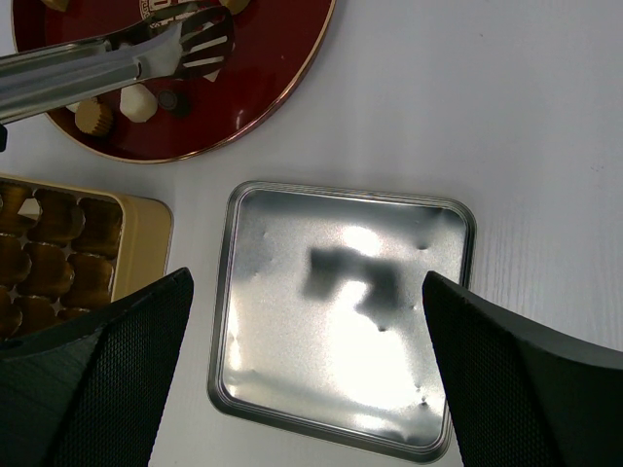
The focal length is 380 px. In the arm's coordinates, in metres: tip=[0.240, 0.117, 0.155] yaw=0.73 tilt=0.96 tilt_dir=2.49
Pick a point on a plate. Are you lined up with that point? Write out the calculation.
Plate: at (279, 33)
Where the gripper would land, going straight down: (357, 269)
Gap right in the picture ≈ -0.061 m
Gap up in the picture ≈ 0.188 m
Picture right, in the arm's axes = (cos(yaw), sin(yaw)) = (cos(0.73), sin(0.73)) = (0.745, 0.667)
Picture up, in the arm's axes = (-sin(yaw), cos(yaw)) = (-0.667, 0.745)
Move = gap right × picture right + gap up × picture up = -0.061 × (0.745, 0.667) + 0.188 × (-0.667, 0.745) = (-0.171, 0.099) m
Target = tip + move = (0.240, 0.117) + (-0.171, 0.099) = (0.069, 0.216) m
Length of the move = √((-0.171)² + 0.099²) = 0.198 m
Lined up (within 0.02 m)? 0.198 ≥ 0.02, so no
